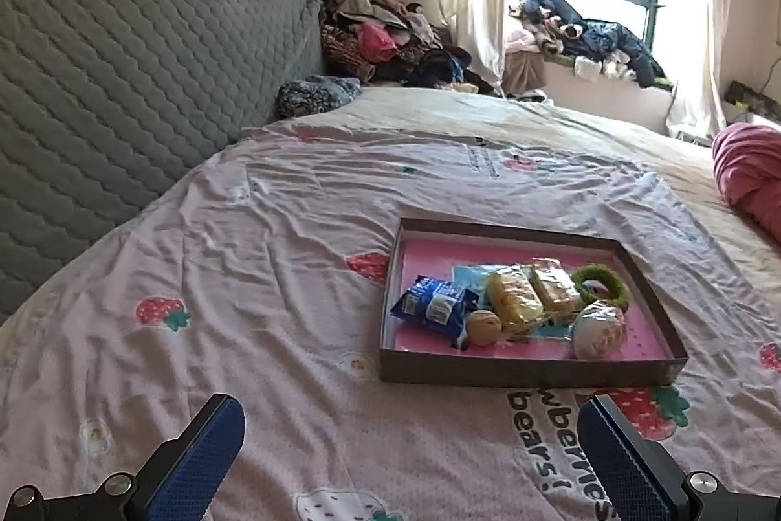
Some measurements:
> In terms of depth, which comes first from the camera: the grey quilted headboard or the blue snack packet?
the blue snack packet
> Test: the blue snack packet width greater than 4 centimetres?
yes
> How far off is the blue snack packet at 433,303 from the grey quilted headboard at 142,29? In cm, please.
74.4 centimetres
